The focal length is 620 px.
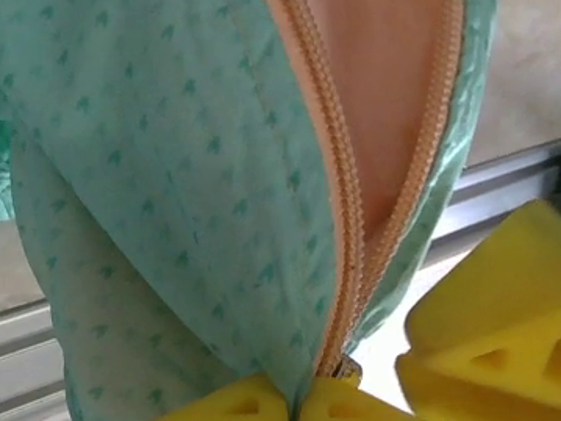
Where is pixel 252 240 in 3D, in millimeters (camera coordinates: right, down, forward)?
(-4, 4, 87)

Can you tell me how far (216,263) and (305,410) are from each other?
0.024 m

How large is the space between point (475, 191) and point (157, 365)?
0.957ft

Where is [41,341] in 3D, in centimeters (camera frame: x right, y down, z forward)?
(-9.9, 5.4, 25.8)

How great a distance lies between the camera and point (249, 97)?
8.6 cm

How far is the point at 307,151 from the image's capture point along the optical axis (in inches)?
3.35

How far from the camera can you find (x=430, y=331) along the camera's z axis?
0.386 ft

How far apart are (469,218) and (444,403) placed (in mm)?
269

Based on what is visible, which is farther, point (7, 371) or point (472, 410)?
point (7, 371)

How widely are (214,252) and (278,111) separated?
23 millimetres

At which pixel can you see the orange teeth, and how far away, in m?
[308, 86], 0.085 m

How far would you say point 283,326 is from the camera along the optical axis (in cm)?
8.6

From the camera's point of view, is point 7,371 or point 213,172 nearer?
point 213,172

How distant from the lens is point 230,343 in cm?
9.3

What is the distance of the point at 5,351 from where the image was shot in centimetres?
25.1

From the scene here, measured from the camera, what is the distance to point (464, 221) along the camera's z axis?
1.218 ft

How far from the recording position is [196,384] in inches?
4.17

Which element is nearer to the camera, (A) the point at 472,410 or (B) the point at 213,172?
(B) the point at 213,172
